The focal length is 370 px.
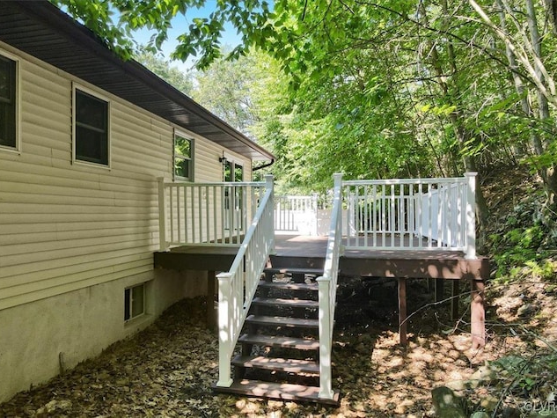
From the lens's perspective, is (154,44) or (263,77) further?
(263,77)

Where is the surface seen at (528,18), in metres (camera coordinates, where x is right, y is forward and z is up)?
(2.94, 4.35, 2.24)

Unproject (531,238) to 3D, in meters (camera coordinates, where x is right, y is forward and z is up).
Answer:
(4.65, 6.79, -0.53)

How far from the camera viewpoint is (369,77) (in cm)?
846

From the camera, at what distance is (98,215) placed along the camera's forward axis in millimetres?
5159

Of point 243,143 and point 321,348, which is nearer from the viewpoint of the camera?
point 321,348

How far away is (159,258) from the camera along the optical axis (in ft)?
20.9

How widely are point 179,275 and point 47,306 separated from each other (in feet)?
10.7

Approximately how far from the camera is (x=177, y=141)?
25.3 ft

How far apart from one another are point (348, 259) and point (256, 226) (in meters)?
1.50

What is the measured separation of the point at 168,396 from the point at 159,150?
429 centimetres

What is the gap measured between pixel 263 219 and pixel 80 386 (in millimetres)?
3052

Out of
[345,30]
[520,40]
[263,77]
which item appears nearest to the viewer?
[345,30]

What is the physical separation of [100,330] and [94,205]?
1.74 m

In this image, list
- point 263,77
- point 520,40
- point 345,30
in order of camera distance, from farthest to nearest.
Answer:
point 263,77, point 520,40, point 345,30

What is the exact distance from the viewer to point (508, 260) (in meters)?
6.97

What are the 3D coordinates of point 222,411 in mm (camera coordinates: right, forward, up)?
(-583, 3807, -2092)

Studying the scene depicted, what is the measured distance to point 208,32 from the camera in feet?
14.1

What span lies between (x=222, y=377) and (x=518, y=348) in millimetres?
3711

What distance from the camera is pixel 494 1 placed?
5.68 m

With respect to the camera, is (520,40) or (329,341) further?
(520,40)

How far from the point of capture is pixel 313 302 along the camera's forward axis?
4.97 meters

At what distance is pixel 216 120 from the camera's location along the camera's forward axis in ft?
23.2
